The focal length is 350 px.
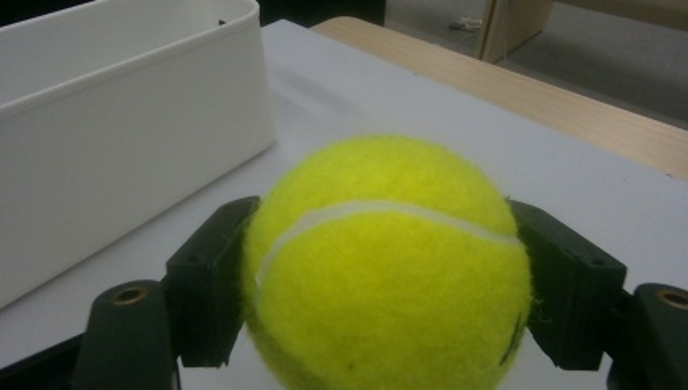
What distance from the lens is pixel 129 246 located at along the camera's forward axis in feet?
0.677

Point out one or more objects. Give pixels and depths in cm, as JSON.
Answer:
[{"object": "yellow tennis ball", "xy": [388, 268], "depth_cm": 4.9}, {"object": "long white bin", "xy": [120, 122], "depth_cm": 17.0}]

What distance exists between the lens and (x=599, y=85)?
4.898ft

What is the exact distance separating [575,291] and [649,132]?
306mm

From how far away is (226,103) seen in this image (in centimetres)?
20.8

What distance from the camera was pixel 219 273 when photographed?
0.064 meters

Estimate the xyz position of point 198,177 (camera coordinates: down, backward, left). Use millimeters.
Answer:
(-11, -222, 91)

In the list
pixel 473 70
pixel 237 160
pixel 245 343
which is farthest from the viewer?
pixel 473 70

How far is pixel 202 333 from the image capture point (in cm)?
6.3

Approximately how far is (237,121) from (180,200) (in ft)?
0.203

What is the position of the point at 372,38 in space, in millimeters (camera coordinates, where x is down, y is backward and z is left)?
(-191, -431, -36)

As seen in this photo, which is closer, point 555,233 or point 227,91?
point 555,233

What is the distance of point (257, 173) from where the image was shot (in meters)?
0.243

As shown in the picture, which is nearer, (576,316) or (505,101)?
(576,316)

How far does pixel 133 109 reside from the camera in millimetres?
171

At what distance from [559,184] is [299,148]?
0.175 m

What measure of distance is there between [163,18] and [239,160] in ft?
0.361

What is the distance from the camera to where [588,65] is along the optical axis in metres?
1.594
